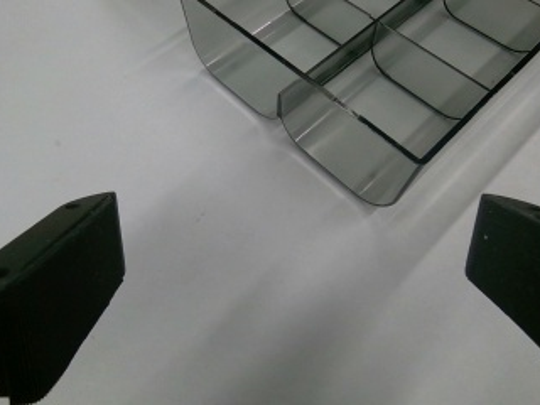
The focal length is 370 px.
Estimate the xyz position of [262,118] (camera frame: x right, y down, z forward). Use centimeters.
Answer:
(-0.4, -4.0, 17.4)

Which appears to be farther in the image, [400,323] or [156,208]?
[156,208]

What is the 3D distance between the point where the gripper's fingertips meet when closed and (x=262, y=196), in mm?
47

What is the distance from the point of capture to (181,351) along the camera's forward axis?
13.2cm

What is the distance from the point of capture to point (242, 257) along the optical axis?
146 millimetres

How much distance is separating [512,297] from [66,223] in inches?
3.77

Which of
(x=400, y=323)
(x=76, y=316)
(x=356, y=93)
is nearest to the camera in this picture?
(x=76, y=316)

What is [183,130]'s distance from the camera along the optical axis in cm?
17.2

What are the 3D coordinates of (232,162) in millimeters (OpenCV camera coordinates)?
(-17, -18, 165)

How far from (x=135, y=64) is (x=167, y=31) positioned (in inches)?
1.10

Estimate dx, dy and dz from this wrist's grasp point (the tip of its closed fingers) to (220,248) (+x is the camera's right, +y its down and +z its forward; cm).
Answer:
(-2.9, 1.1, 3.5)

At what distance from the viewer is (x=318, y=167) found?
0.534 ft

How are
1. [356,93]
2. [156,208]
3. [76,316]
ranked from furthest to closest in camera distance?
[356,93], [156,208], [76,316]

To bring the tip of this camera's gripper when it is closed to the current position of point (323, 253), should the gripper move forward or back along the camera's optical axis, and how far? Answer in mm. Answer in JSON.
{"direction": "forward", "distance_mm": 33}

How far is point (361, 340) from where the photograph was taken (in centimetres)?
13.3

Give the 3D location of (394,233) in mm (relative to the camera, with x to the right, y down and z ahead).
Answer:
(51, 13, 149)

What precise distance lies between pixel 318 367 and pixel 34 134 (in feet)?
0.536

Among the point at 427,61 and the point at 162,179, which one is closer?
the point at 162,179

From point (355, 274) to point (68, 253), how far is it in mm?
105

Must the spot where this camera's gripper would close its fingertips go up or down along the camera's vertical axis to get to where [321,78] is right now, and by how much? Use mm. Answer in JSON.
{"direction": "up", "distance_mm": 63}

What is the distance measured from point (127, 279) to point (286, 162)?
8.2 cm

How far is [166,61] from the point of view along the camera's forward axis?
190mm

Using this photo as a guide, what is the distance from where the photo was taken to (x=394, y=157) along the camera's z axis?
0.116 meters

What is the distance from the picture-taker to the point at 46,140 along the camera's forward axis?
171 mm

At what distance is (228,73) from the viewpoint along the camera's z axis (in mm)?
168

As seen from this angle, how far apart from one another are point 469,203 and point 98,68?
19.0cm

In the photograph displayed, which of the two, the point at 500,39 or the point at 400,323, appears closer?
the point at 400,323
